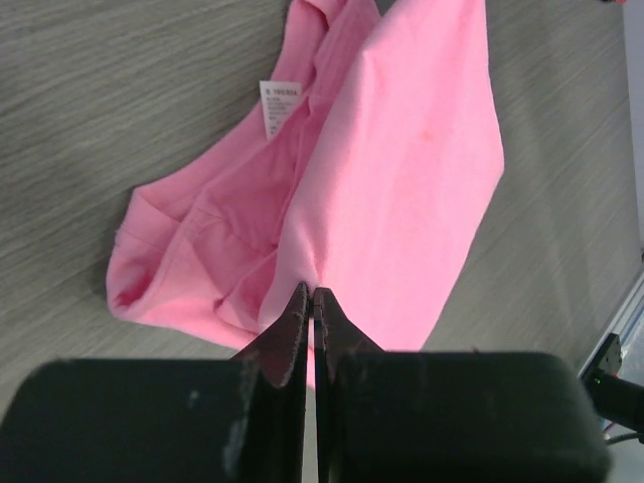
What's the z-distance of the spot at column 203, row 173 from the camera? That's 8.7 in.
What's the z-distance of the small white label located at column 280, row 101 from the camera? That's 9.5 in.
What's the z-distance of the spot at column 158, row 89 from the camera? That's 8.1 in.
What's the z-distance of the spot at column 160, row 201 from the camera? That's 8.2 in.
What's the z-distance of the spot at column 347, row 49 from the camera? That's 9.8 in.
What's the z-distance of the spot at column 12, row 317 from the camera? That's 7.1 in.
